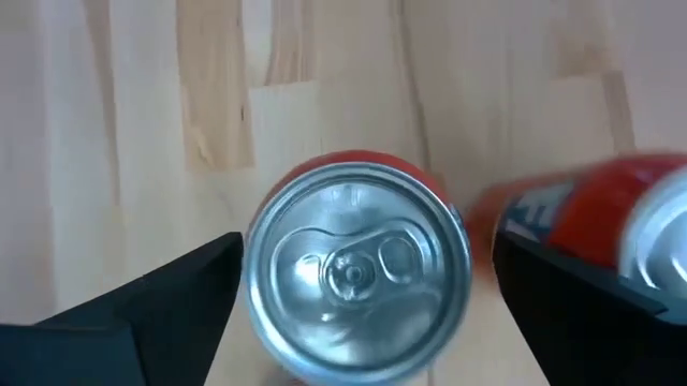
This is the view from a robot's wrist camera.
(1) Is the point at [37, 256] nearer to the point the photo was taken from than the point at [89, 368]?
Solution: No
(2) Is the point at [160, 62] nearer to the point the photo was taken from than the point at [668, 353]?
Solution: No
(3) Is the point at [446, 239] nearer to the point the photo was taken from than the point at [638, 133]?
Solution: Yes
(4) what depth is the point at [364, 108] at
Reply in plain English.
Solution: Looks like 8.3 in.
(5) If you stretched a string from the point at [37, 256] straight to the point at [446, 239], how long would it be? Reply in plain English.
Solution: I'd say 10.0 in.
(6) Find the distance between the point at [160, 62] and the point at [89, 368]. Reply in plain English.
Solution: Straight line: 8.6 in.
